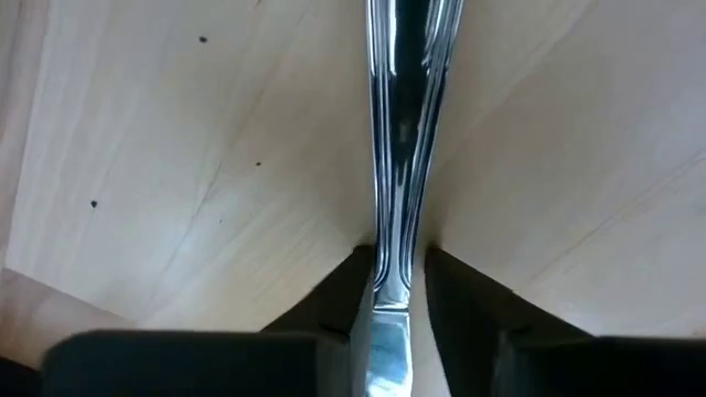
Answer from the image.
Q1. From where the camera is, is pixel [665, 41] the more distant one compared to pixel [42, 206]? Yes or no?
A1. no

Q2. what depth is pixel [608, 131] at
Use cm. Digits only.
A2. 8.2

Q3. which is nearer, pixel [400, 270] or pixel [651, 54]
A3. pixel [651, 54]

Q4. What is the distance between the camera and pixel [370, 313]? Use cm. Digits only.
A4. 8.6

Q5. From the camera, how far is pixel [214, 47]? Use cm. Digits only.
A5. 7.8

